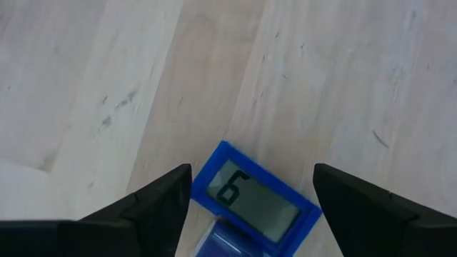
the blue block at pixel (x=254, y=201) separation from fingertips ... 20 mm.
